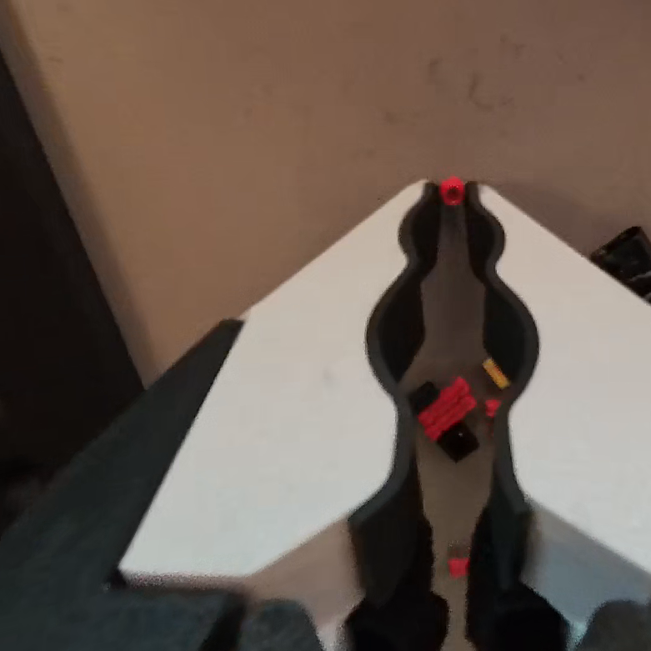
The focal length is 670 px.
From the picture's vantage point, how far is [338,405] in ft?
0.277

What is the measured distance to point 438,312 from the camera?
0.536 ft

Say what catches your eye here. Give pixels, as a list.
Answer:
- small red pin (451, 191)

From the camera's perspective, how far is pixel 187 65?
0.149 m

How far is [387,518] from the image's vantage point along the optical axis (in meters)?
0.073

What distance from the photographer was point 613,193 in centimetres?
14.6

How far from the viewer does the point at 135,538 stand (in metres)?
0.075
